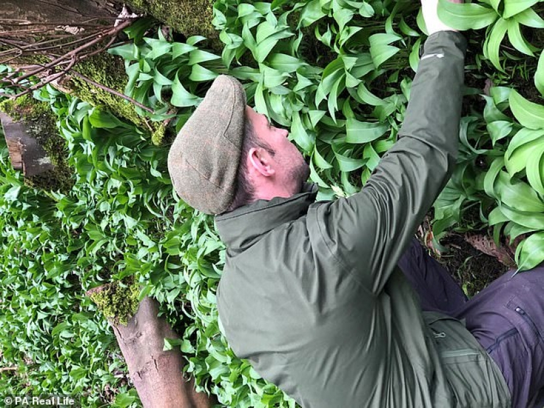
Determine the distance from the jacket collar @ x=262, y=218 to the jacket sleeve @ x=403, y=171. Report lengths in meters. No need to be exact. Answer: About 0.3 m
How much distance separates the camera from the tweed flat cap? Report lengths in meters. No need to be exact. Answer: About 1.6 m
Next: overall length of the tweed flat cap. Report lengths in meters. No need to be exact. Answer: About 0.3 m
